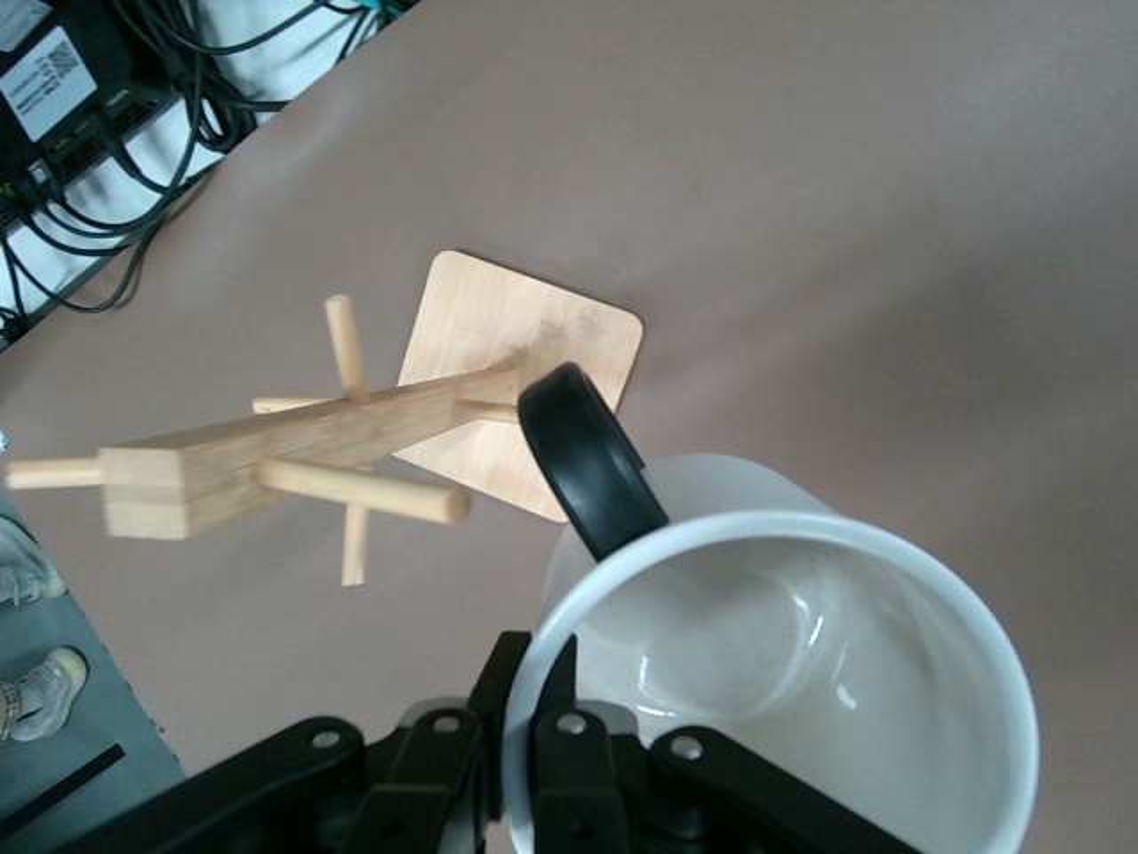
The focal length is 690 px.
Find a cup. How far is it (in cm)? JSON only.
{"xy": [729, 605], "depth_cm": 19.5}
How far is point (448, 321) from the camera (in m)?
0.502
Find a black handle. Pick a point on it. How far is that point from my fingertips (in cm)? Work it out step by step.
Where the fingertips would meet: pixel (531, 695), depth ≈ 16.4 cm
Black handle: pixel (591, 463), depth ≈ 12.5 cm
Ahead = object depth - fingertip depth = 12.5 - 16.4 = -3.9 cm
Right of the fingertips ≈ 1.3 cm
Down from the fingertips ≈ -5.7 cm
Distance = √(ahead² + right² + down²) = √((-3.9)² + 1.3² + (-5.7)²) = 7.0 cm
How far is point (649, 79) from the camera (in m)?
0.459
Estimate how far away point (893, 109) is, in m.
0.433
